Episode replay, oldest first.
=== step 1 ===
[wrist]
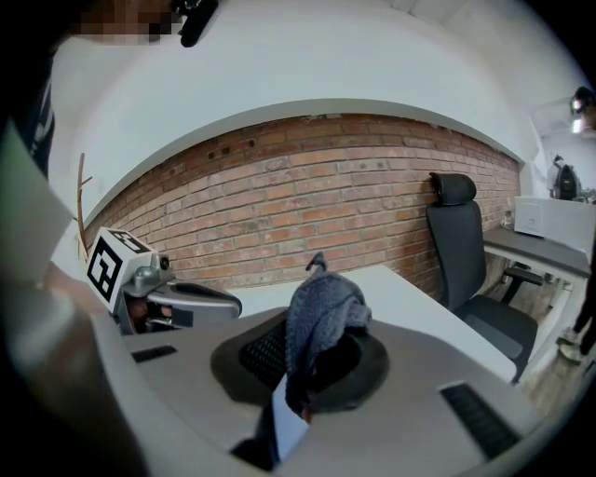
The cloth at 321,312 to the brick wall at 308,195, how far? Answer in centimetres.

52.4

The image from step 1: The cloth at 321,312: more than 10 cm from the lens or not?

No

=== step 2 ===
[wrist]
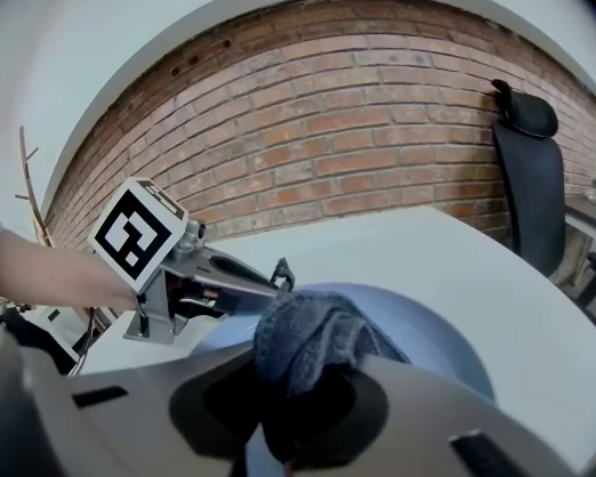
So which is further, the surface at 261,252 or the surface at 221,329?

surface at 261,252

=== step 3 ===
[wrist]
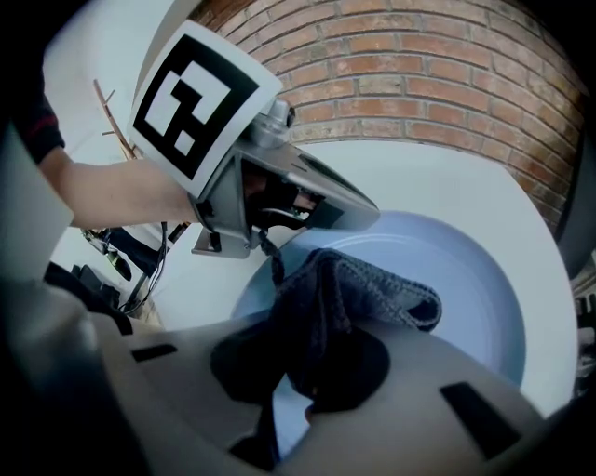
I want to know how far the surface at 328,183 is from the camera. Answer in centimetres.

9.0

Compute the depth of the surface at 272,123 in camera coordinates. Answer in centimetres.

6.4

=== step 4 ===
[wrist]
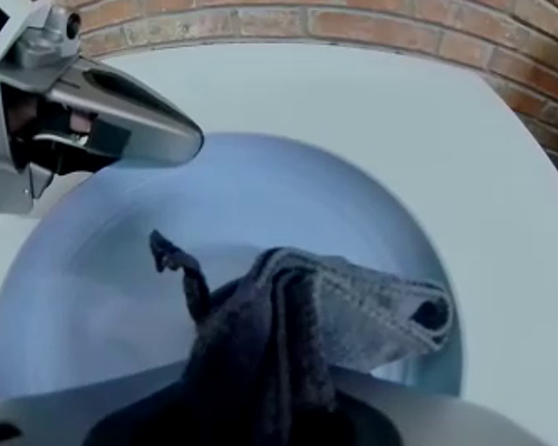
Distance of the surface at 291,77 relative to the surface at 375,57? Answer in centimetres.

17.5

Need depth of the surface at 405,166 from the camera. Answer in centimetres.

22.9

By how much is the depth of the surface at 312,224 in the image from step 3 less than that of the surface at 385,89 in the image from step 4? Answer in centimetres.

21.9

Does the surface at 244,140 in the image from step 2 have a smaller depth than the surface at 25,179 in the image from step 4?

No

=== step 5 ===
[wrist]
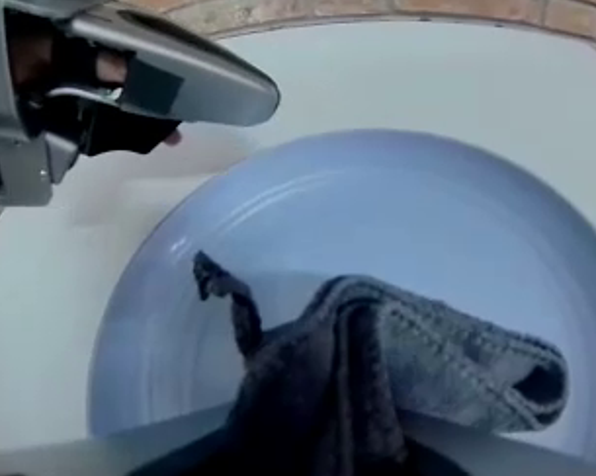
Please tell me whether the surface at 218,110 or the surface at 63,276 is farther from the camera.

surface at 63,276

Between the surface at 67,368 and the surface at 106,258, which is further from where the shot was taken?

surface at 106,258

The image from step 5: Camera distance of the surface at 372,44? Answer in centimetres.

35.3

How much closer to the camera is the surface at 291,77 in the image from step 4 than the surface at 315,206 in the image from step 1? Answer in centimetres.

22.3

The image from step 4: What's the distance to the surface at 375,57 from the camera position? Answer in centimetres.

38.5

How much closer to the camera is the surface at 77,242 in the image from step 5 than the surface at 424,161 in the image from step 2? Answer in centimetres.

19.6

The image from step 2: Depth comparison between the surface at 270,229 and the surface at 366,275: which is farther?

surface at 270,229

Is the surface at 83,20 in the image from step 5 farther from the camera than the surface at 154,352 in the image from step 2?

No

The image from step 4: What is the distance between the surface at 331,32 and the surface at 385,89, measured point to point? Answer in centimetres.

17.7

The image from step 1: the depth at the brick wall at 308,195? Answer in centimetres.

54.8

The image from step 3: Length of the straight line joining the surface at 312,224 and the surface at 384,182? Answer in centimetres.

21.7

